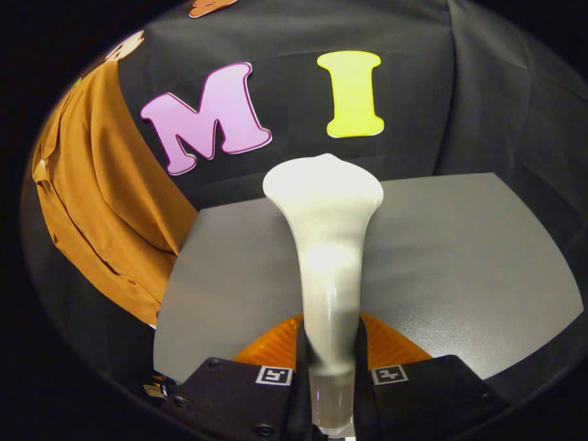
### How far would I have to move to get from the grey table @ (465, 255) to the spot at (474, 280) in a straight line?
roughly 0.04 m

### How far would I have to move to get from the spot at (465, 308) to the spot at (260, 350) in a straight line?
roughly 0.18 m

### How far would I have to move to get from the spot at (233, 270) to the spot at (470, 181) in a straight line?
roughly 0.38 m

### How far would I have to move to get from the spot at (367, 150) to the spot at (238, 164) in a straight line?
roughly 0.40 m

